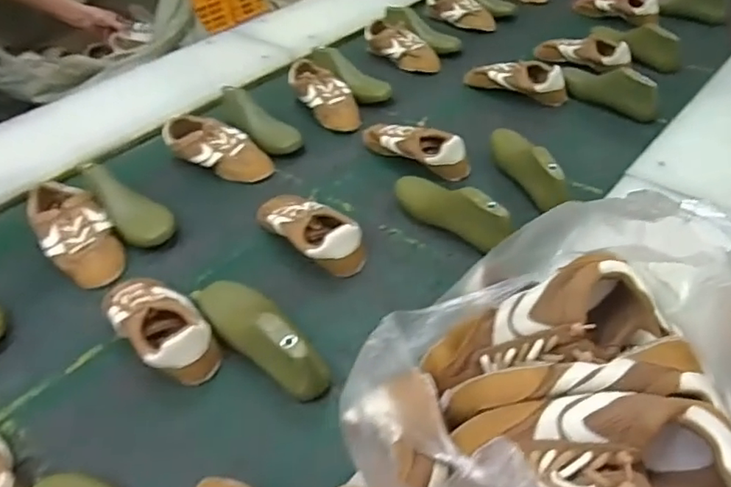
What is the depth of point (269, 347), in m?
0.711
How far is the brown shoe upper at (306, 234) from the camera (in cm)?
91.2
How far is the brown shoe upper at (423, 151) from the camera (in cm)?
106.5
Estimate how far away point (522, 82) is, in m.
1.208
